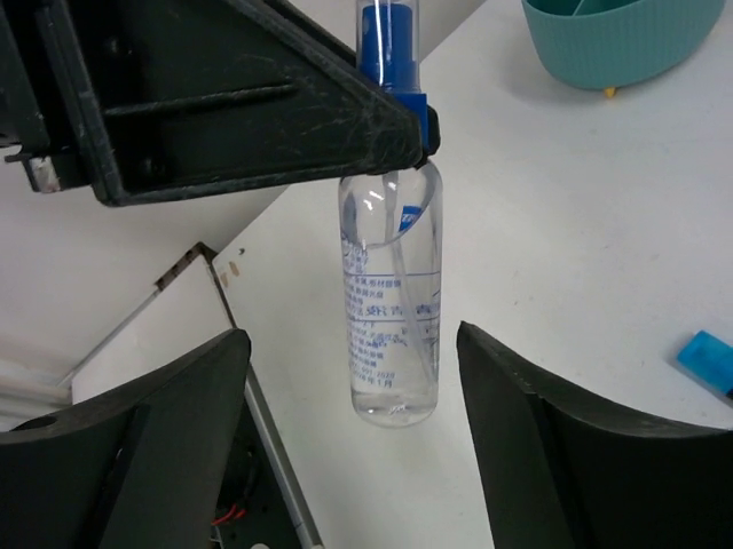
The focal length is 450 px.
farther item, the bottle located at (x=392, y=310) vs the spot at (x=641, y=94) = spot at (x=641, y=94)
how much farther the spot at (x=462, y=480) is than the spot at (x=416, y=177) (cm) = 20.7
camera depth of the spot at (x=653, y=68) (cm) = 35.9
